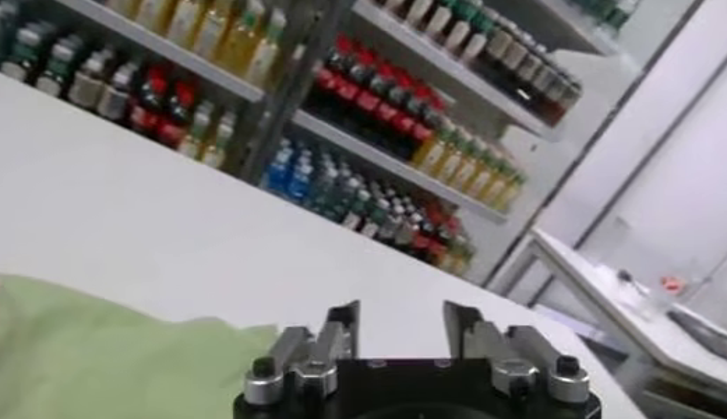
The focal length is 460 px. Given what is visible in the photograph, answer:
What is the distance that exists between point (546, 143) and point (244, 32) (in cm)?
113.3

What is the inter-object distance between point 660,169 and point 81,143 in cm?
290.3

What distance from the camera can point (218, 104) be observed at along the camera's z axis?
4.790ft

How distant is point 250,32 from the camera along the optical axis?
1.255 m

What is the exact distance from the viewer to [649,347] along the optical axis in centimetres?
110.8

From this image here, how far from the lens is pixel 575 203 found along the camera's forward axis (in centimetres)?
259.9

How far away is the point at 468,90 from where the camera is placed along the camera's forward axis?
5.944 ft

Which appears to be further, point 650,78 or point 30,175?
point 650,78

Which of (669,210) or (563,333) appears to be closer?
(563,333)

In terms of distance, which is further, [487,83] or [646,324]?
[487,83]

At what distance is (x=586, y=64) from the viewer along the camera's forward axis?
1.692 meters

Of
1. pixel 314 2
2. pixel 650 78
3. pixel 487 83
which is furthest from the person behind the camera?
pixel 650 78

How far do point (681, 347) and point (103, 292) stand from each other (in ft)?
4.844

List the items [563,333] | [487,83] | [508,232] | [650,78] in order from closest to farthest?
[563,333] → [487,83] → [508,232] → [650,78]

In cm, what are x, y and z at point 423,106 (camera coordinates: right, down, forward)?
(19.4, -32.9, 147.3)

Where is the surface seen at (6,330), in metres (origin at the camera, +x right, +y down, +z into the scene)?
(-0.182, 0.061, 0.236)

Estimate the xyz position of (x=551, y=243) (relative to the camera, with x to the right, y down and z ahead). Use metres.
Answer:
(0.614, 0.111, 1.483)

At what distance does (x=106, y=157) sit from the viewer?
0.439 meters

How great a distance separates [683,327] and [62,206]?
5.870 ft

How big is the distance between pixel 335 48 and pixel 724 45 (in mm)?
2220

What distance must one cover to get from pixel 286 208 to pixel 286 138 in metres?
1.064

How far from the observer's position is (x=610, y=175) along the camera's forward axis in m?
2.553

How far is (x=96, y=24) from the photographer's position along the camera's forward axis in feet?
4.452
